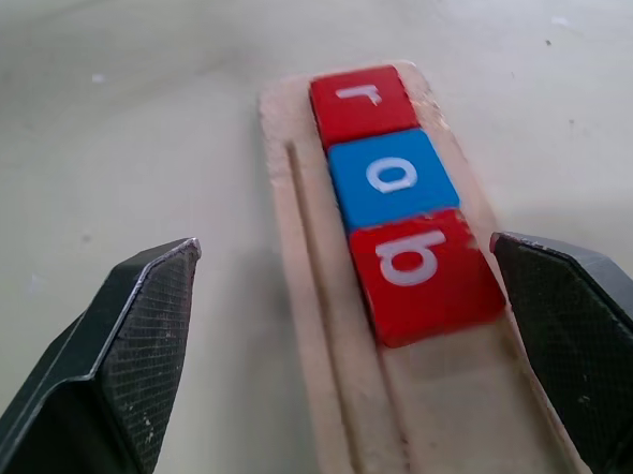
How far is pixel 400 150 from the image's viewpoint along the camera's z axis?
0.123m

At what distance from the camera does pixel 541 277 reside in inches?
3.29

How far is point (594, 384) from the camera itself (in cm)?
7.0

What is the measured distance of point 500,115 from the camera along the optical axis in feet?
0.476

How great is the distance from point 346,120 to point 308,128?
0.014 m

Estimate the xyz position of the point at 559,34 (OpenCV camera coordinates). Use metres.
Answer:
(0.094, -0.079, 0.165)

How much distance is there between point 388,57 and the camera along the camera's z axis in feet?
0.535

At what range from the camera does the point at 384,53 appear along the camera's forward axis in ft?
0.539

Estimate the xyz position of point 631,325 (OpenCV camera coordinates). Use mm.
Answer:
(46, 13, 63)

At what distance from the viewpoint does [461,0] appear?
0.181 metres

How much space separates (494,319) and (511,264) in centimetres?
1.3

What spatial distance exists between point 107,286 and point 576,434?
8.5cm

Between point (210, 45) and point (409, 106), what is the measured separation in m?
0.093

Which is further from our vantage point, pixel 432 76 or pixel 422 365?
pixel 432 76

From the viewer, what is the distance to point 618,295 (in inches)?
2.64

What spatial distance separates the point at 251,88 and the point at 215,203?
0.177ft

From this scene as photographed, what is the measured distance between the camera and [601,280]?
70 mm

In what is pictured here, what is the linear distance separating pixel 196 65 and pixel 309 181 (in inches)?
3.17

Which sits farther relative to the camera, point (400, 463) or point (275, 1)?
point (275, 1)

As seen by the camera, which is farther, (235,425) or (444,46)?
(444,46)

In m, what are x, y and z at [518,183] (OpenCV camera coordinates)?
(0.061, -0.016, 0.130)
